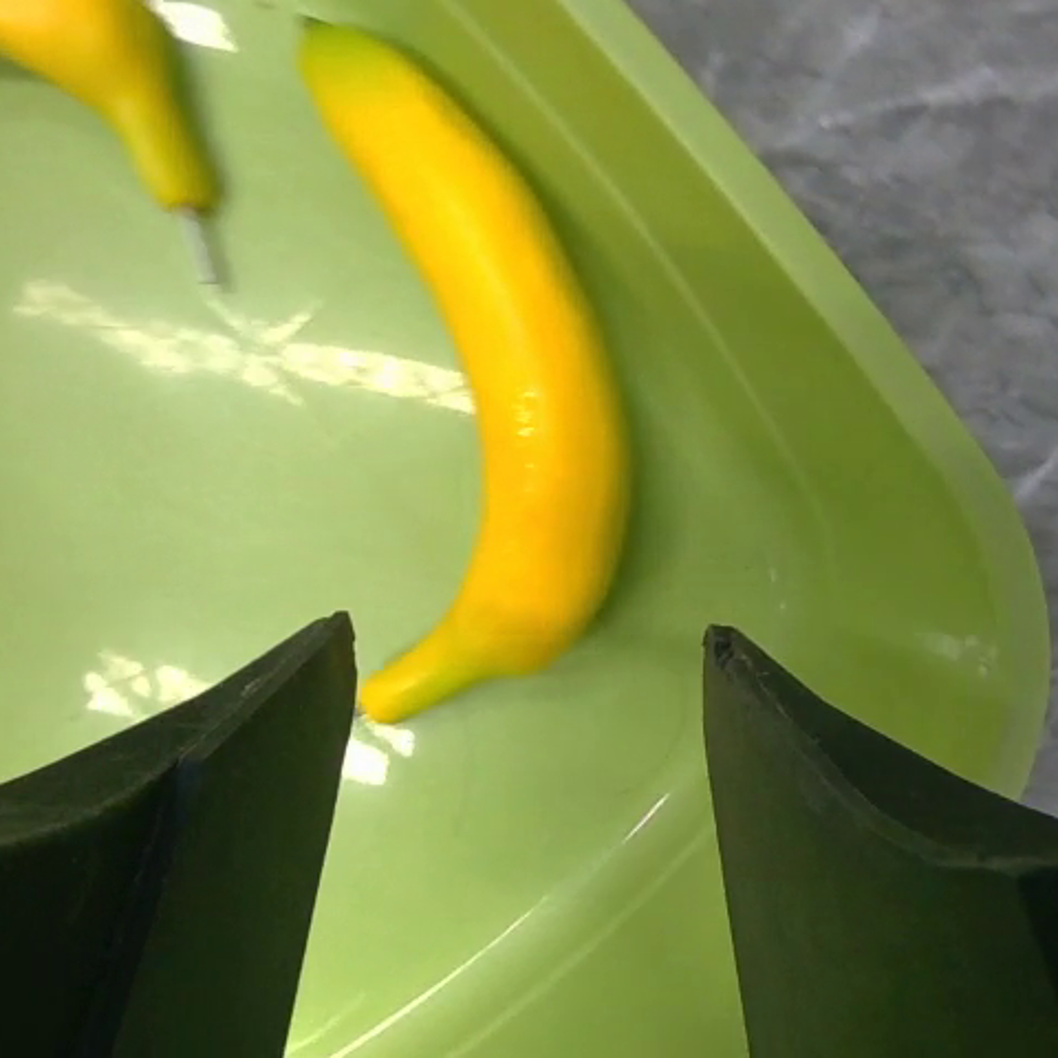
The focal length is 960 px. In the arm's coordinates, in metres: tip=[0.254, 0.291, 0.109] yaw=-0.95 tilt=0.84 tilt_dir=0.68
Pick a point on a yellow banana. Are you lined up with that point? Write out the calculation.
Yellow banana: at (468, 219)
Where the gripper would land if lowered vertically: (555, 599)
Gap right in the image: about -0.018 m
Gap up in the image: about 0.082 m
Image right, in the arm's axes = (cos(yaw), sin(yaw)) = (cos(-0.95), sin(-0.95)) = (0.582, -0.813)
Image up, in the arm's axes = (-sin(yaw), cos(yaw)) = (0.813, 0.582)
Move = gap right * image right + gap up * image up = -0.018 * (0.582, -0.813) + 0.082 * (0.813, 0.582) = (0.056, 0.062) m
Target = tip + move = (0.254, 0.291) + (0.056, 0.062) = (0.310, 0.353) m
Length of the move = sqrt(0.056^2 + 0.062^2) = 0.084 m
Lined up (within 0.02 m)? 0.084 >= 0.02, so no
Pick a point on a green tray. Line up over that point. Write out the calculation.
Green tray: at (7, 474)
Where the gripper would land if lowered vertically: (555, 599)
Gap right in the image: about -0.144 m
Gap up in the image: about 0.028 m
Image right, in the arm's axes = (cos(yaw), sin(yaw)) = (cos(-0.95), sin(-0.95)) = (0.582, -0.813)
Image up, in the arm's axes = (-sin(yaw), cos(yaw)) = (0.813, 0.582)
Move = gap right * image right + gap up * image up = -0.144 * (0.582, -0.813) + 0.028 * (0.813, 0.582) = (-0.061, 0.133) m
Target = tip + move = (0.254, 0.291) + (-0.061, 0.133) = (0.193, 0.424) m
Length of the move = sqrt((-0.061)^2 + 0.133^2) = 0.146 m
Lined up before the move (within 0.02 m)? 0.146 >= 0.02, so no
